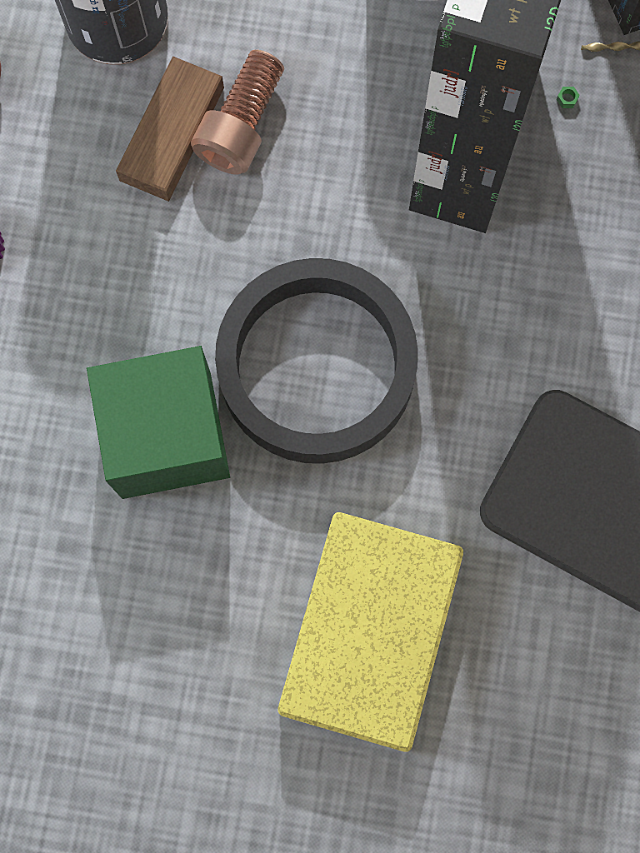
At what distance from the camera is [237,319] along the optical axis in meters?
0.660

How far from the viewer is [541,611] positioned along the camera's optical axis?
65.5cm

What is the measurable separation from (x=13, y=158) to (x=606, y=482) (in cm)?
33.5

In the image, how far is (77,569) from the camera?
2.164ft

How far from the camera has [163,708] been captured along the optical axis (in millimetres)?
646

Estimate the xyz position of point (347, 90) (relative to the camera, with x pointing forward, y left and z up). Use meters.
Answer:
(0.709, -0.014, 0.171)

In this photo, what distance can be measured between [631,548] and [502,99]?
225mm

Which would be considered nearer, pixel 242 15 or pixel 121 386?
pixel 121 386

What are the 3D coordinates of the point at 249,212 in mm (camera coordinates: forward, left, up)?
(696, 35, 107)

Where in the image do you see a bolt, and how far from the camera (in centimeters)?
[238, 117], 68.1 centimeters

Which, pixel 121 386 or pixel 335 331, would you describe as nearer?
pixel 121 386

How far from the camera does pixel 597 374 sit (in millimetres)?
678

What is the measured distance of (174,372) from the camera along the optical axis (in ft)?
2.051

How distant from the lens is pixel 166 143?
0.688m

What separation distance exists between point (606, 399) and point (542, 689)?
0.143 m

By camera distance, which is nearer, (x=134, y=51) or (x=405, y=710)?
(x=405, y=710)

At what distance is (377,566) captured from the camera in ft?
2.077

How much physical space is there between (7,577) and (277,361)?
0.541 feet
